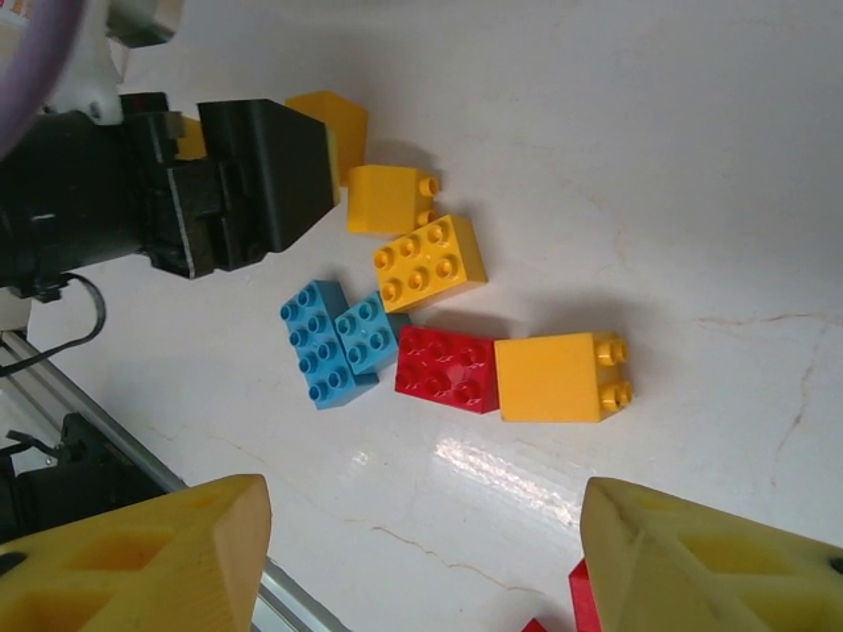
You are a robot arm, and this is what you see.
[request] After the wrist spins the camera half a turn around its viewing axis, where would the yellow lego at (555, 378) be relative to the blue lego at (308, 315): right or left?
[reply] Left
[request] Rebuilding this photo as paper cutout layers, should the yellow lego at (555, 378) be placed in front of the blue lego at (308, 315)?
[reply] Yes
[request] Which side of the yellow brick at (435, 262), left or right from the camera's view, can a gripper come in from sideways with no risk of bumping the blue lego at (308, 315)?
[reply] Right
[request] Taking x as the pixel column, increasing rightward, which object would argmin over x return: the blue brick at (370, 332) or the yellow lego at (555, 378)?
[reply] The blue brick
